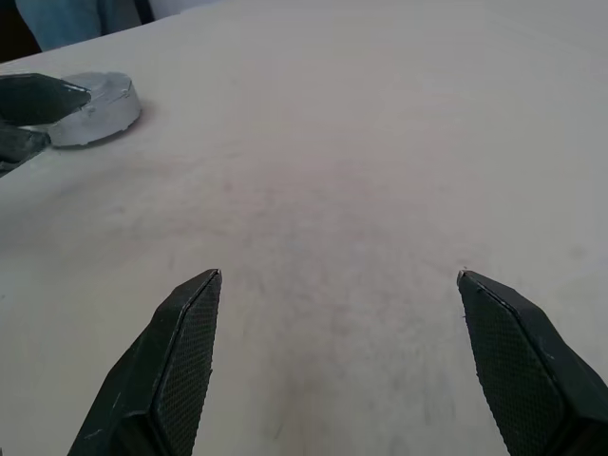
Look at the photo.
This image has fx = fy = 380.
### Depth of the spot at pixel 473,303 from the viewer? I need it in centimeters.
~9.3 cm

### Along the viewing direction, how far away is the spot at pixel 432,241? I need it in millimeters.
~177 mm

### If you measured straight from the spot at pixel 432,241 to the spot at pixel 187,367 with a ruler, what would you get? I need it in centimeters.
~13.5 cm

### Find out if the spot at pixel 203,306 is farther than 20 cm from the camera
no

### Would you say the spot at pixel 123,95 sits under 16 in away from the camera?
yes

